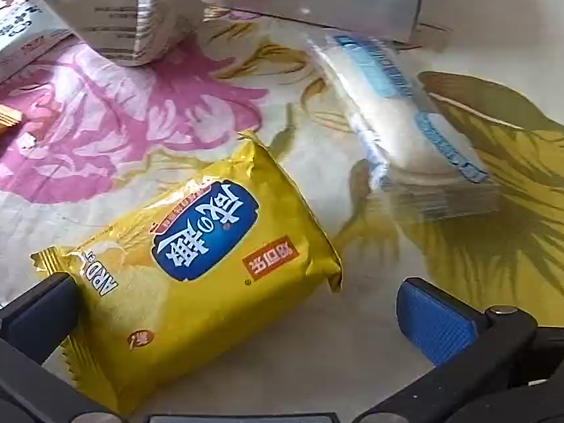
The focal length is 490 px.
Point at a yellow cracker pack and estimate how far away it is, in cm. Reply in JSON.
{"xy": [188, 276], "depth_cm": 13.6}
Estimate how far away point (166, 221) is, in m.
0.146
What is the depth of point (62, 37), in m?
0.255
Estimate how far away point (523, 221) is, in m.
0.169
